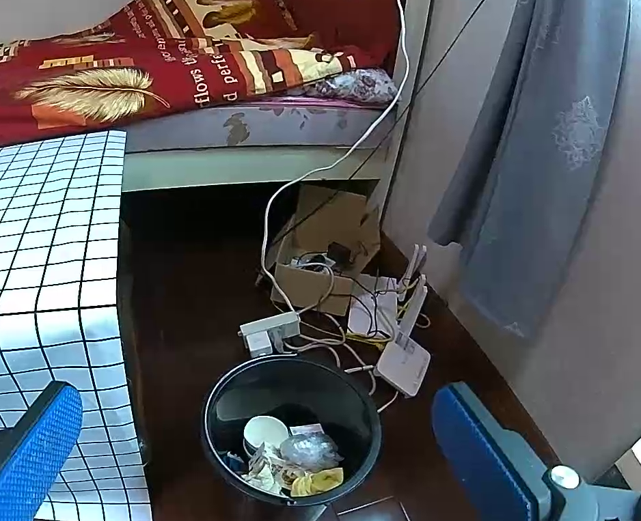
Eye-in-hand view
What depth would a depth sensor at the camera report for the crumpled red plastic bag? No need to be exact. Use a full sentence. I don't see any crumpled red plastic bag in this image.
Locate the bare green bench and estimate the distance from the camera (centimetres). I'd need a view that shows the bare green bench, and this one doesn't.
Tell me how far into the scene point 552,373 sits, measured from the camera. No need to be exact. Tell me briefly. The image puts point 552,373 at a depth of 74 cm.
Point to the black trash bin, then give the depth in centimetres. 252,511, 51 cm
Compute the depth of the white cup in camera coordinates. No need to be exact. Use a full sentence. Along the camera's viewing axis, the white cup is 63 cm out.
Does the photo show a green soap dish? no
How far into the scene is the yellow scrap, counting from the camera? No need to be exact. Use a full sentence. The camera's distance to the yellow scrap comes out to 56 cm.
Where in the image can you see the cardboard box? 314,285
